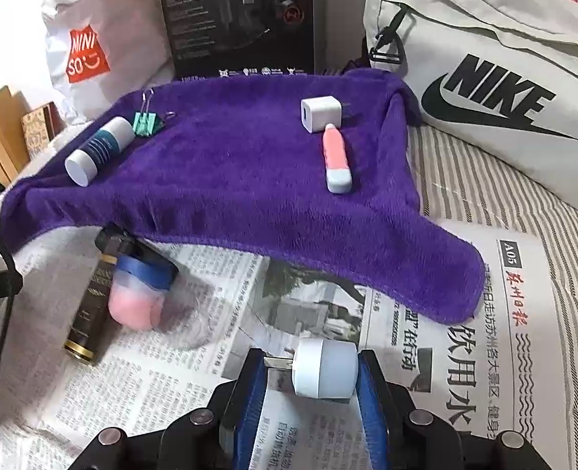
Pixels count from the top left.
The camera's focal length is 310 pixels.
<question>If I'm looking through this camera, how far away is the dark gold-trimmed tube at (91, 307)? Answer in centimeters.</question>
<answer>14.7 cm.</answer>
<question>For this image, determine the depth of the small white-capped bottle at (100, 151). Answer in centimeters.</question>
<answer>25.6 cm.</answer>
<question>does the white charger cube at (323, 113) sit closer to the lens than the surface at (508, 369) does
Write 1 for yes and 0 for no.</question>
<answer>0</answer>
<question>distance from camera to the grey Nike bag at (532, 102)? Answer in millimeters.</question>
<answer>177 mm.</answer>
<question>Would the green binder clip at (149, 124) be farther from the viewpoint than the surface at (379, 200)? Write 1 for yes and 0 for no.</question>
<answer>1</answer>
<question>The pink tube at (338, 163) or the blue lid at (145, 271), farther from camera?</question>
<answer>The pink tube.</answer>
